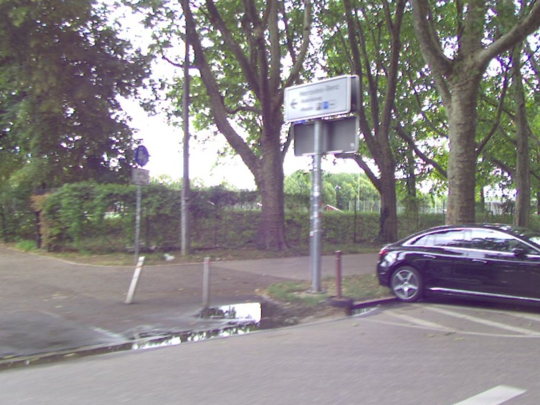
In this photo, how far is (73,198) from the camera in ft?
56.1

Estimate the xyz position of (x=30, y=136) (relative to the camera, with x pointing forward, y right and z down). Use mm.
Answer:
(19341, -8481, -2245)

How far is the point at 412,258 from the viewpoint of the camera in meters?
11.1

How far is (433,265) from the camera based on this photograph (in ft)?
35.3

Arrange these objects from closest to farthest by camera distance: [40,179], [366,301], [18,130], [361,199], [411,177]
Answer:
[366,301] < [40,179] < [18,130] < [361,199] < [411,177]

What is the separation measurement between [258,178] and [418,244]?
949cm

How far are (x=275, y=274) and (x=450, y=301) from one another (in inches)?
173

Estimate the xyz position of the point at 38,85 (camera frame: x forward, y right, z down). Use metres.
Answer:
(17.60, -7.45, -3.60)

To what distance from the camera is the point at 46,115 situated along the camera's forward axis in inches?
765

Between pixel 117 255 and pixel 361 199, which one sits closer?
pixel 117 255

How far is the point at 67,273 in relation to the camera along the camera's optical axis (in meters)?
13.0

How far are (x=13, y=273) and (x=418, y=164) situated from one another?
3308 cm

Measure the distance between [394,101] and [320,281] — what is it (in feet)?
66.8

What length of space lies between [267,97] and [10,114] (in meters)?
9.15

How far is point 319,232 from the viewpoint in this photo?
25645 mm

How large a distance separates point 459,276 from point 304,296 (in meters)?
2.89

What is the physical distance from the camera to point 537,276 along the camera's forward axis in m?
9.42

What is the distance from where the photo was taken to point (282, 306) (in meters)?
10.6

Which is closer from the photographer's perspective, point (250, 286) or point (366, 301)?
point (366, 301)

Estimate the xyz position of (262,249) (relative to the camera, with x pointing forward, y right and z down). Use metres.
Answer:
(18.71, -0.25, 1.52)

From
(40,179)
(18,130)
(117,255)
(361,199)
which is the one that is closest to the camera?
(117,255)

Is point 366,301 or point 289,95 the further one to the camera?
point 289,95

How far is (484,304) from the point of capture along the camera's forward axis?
10287 millimetres
